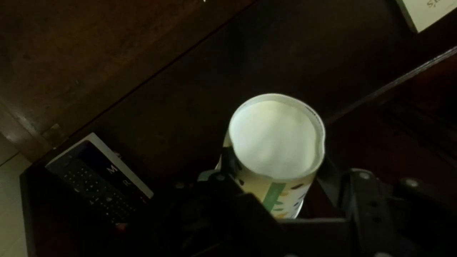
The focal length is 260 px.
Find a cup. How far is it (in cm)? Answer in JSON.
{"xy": [275, 136], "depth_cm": 15.5}
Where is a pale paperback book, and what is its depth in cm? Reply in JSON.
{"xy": [422, 11], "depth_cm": 35.8}
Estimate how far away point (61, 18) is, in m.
0.39
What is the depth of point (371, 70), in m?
0.41
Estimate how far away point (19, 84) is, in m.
0.43
